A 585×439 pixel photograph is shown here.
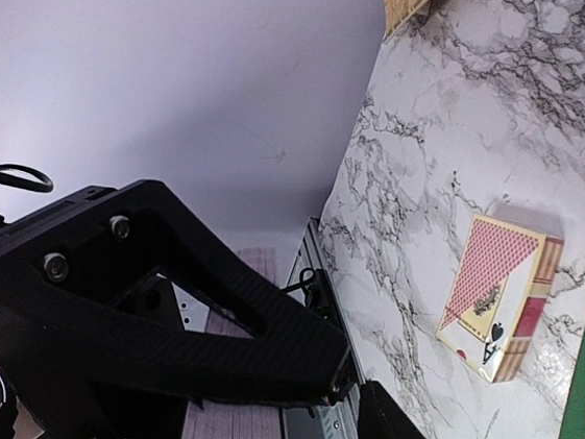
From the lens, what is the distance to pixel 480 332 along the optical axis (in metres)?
0.191

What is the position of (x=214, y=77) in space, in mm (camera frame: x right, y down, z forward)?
(-110, -200, 472)

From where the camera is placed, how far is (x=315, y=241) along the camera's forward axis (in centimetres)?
58.1

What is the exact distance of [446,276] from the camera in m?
0.263

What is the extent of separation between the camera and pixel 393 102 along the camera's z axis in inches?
15.38

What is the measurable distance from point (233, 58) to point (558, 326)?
476mm

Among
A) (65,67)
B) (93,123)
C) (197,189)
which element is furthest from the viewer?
(197,189)

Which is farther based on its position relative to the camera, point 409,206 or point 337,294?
point 337,294

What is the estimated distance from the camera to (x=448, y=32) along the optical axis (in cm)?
29.2

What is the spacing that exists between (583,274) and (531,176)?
2.91 inches

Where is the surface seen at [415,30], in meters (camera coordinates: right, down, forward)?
(0.141, -0.214, 0.354)

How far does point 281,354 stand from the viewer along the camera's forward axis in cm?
5.9

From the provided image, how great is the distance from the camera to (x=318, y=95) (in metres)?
0.511

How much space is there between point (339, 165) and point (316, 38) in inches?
8.23

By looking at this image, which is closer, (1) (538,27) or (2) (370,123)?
(1) (538,27)

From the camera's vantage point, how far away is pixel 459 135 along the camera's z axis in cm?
27.1

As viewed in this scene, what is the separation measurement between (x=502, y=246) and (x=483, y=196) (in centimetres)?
5.9
